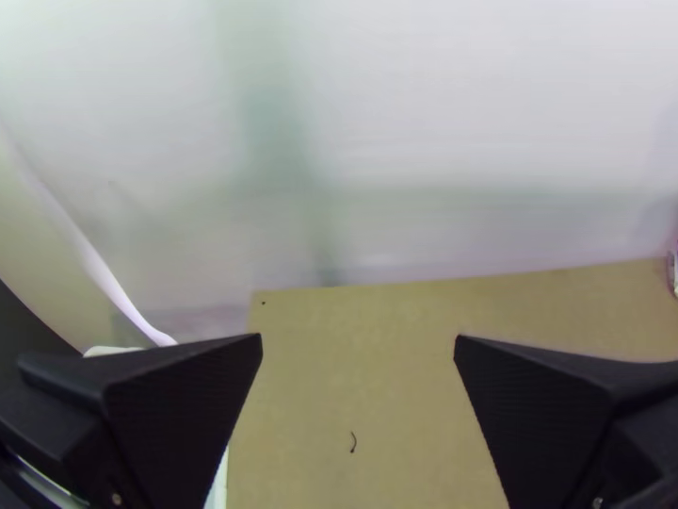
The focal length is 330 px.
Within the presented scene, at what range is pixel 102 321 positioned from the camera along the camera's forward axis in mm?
767

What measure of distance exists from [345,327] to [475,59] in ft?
1.500

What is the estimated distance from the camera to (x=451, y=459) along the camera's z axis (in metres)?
0.360

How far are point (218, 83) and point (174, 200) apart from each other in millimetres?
226

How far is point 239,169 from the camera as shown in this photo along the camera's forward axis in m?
0.481

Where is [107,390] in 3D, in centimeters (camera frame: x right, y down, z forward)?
(-4.1, 2.3, 4.2)

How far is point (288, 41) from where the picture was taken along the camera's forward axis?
1.120 ft

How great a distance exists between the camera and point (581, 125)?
1.337 feet

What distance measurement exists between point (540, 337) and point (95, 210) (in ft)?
2.765

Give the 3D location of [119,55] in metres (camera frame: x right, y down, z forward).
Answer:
(-0.306, -0.272, 0.305)

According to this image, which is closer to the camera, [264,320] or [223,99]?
[223,99]

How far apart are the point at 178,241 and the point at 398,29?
0.521 meters

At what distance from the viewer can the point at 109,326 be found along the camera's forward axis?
781 millimetres

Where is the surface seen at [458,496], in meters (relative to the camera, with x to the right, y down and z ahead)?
(0.154, 0.322, 0.323)

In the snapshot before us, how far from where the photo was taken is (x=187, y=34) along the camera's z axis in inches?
12.23

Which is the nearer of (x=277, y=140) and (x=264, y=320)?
(x=277, y=140)

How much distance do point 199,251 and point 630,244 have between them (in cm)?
104.2

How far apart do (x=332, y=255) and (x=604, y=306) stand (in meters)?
0.554

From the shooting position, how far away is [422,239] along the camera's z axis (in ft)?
1.989

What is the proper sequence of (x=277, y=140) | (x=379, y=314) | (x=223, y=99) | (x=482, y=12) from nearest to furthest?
(x=482, y=12), (x=223, y=99), (x=277, y=140), (x=379, y=314)

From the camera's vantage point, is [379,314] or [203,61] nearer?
[203,61]

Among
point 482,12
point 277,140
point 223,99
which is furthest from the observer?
point 277,140

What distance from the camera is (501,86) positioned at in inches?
14.99
